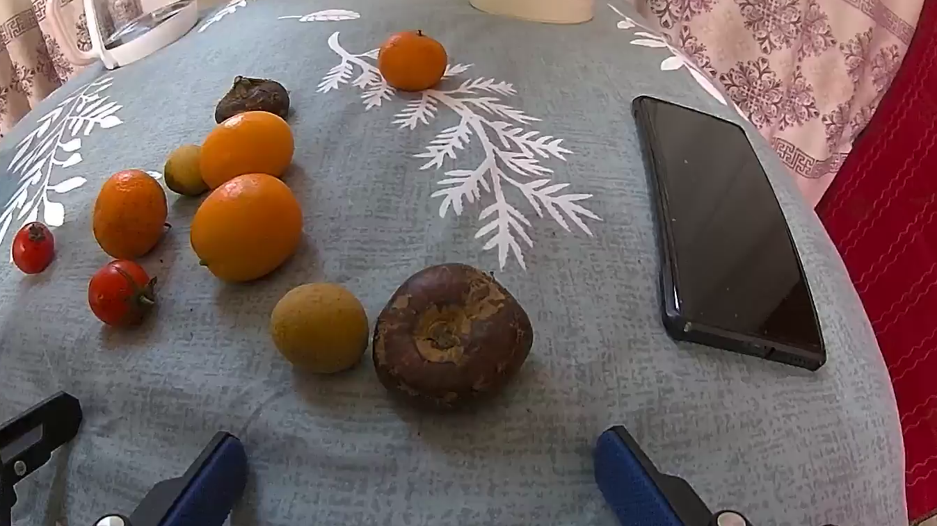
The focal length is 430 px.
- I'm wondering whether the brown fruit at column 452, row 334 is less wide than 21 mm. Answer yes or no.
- no
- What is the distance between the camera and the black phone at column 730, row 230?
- 143 mm or so.
